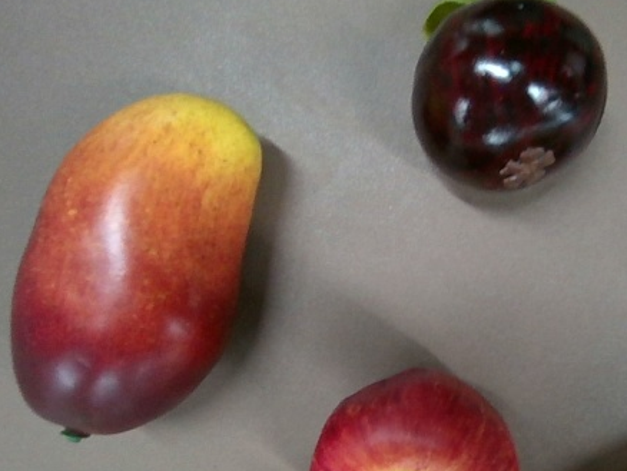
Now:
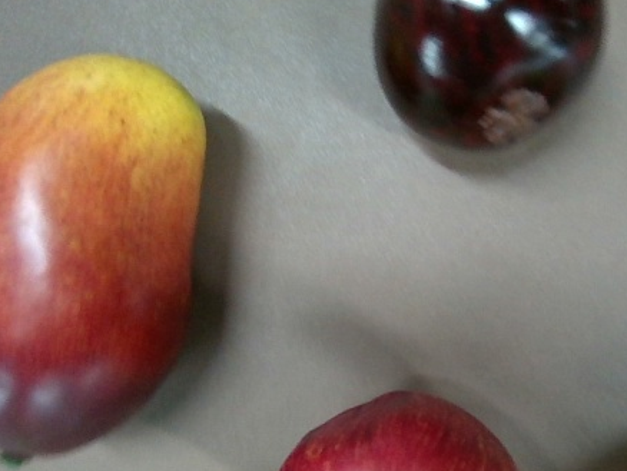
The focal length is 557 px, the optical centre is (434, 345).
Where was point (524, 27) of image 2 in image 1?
[539, 97]
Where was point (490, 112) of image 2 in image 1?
[508, 163]
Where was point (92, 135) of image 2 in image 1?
[174, 162]
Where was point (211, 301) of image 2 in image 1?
[250, 305]
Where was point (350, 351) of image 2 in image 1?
[370, 356]
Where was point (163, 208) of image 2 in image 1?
[225, 225]
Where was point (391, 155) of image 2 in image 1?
[417, 188]
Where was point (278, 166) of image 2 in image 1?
[318, 192]
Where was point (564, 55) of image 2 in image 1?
[570, 119]
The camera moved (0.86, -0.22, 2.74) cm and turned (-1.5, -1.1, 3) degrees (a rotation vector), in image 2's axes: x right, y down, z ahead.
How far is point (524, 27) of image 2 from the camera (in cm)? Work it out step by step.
Match in image 1: (539, 97)
Lens distortion: small
Without the rotation = (539, 97) rotated by (1.5, 1.1, -3) degrees = (538, 73)
Disparity in y = 73 − 27 = 46 px
Pixels from centre = 73 − 345 = -272 px
Depth = (focal length × move down − pixels from centre × move ahead) ÷ disparity = (557 × (-0.22) − (-272) × 2.74) ÷ 46 = (-122.54 − (-745.28)) ÷ 46 = 622.74 ÷ 46 = 13.5 cm
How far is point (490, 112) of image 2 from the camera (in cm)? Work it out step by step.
Match in image 1: (508, 163)
Lens distortion: small
Without the rotation = (508, 163) rotated by (1.5, 1.1, -3) degrees = (509, 142)
Disparity in y = 142 − 112 = 30 px
Pixels from centre = 142 − 345 = -203 px
Depth = (focal length × move down − pixels from centre × move ahead) ÷ disparity = (557 × (-0.22) − (-203) × 2.74) ÷ 30 = (-122.54 − (-556.22)) ÷ 30 = 433.68 ÷ 30 = 14.5 cm
